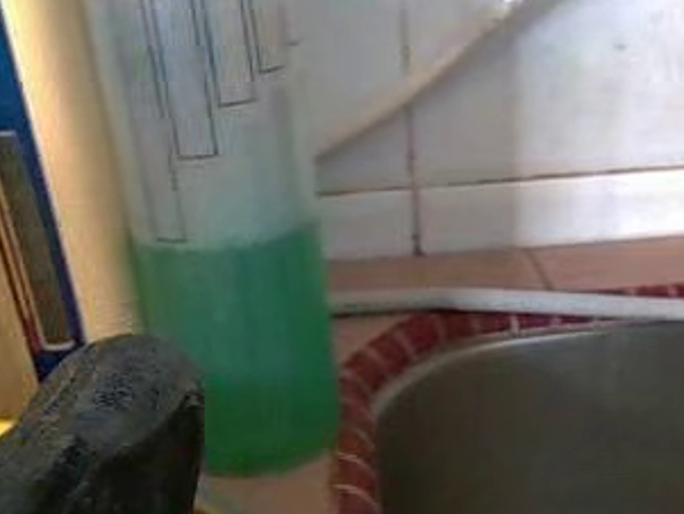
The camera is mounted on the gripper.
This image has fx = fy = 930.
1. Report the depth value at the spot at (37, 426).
78mm or so.
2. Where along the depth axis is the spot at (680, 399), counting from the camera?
420mm, roughly.
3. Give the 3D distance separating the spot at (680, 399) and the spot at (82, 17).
My estimate is 308mm.
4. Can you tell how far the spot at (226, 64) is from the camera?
I'd say 262mm.
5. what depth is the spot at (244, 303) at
The spot at (244, 303) sits about 288mm away.
